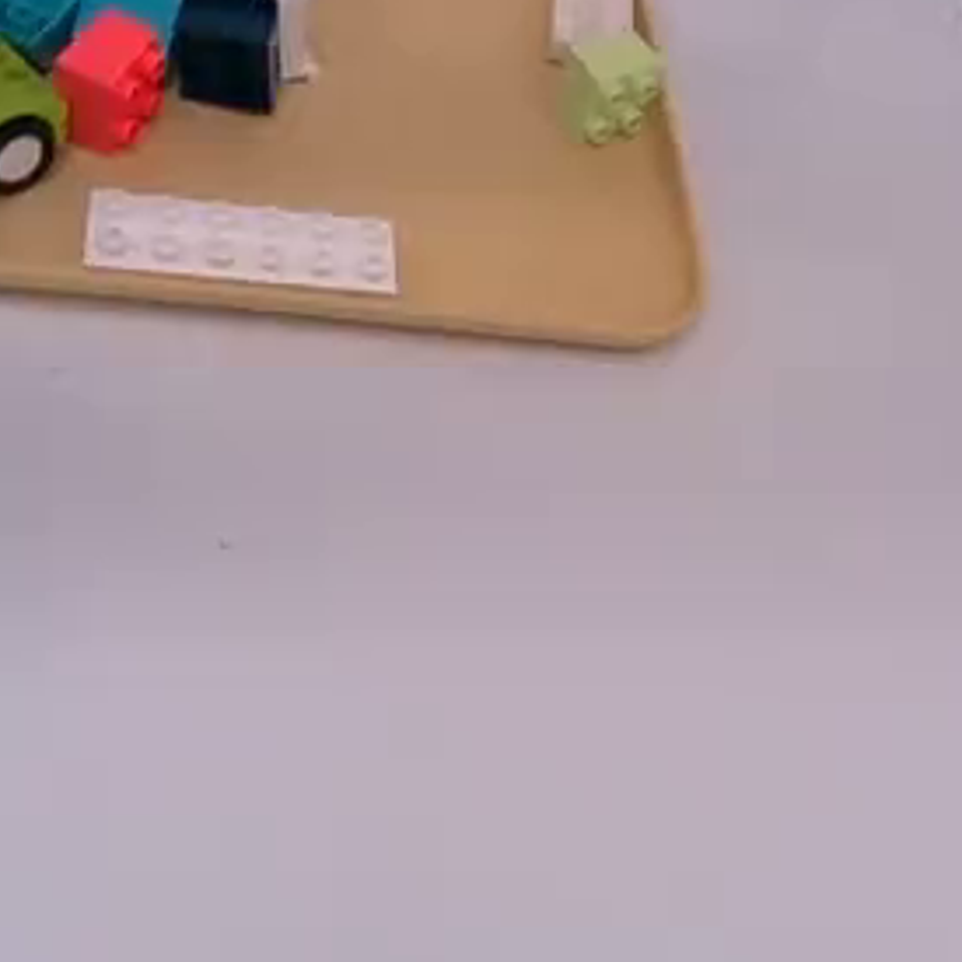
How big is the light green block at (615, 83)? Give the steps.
Actual size ≈ 3.6 cm
Edges: (615, 36), (615, 138)
Size in pixels = 138 − 36 = 102 px
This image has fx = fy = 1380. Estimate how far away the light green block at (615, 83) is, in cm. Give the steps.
Distance = focal length × actual size / size in pixels = 1380 × 3.6 / 102 = 48.7 cm
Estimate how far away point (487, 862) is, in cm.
35.5
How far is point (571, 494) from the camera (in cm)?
42.9
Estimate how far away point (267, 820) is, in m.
0.346
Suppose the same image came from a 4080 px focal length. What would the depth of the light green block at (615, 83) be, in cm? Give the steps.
Distance = focal length × actual size / size in pixels = 4080 × 3.6 / 102 = 144.0 cm
